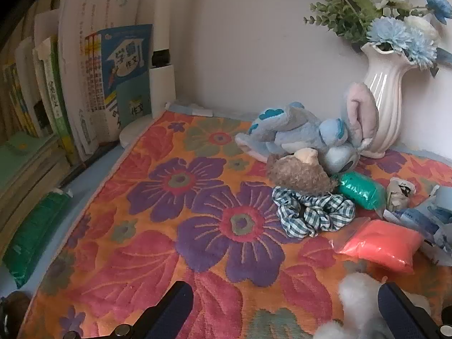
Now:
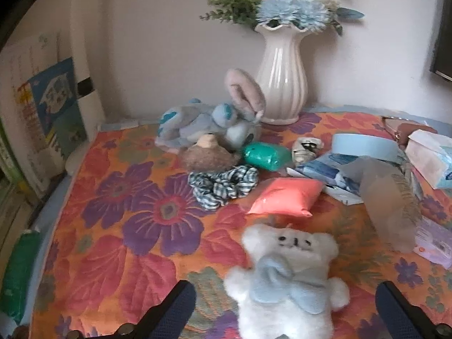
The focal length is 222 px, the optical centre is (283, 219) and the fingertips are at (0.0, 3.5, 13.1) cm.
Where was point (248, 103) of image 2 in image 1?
[360, 126]
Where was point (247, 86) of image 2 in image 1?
[368, 107]
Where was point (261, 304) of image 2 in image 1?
out of view
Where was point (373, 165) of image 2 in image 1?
out of view
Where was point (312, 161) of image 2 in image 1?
[410, 209]
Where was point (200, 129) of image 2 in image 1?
[302, 140]
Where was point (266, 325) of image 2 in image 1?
out of view
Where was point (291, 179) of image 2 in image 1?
[393, 226]
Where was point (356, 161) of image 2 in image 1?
out of view
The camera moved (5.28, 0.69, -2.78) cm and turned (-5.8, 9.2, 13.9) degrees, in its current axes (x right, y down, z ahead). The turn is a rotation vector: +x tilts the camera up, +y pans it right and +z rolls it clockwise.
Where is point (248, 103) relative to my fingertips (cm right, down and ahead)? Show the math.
Match in image 1: (360, 126)
Lens distortion: too large to triangulate
Estimated depth ≈ 20.4 cm
Right of the camera ≈ -3.6 cm
Down from the camera ≈ -11.9 cm
From the fingertips = (right, down, depth) - fingertips = (-3.6, -11.9, 20.4) - (0.0, 3.5, 13.1) = (-3.6, -15.4, 7.3) cm
Between the fingers? no
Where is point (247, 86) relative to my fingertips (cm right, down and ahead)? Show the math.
Match in image 1: (368, 107)
Lens distortion: too large to triangulate
Estimated depth ≈ 17.9 cm
Right of the camera ≈ -3.4 cm
Down from the camera ≈ -12.5 cm
From the fingertips = (right, down, depth) - fingertips = (-3.4, -12.5, 17.9) - (0.0, 3.5, 13.1) = (-3.4, -16.0, 4.8) cm
Between the fingers? no
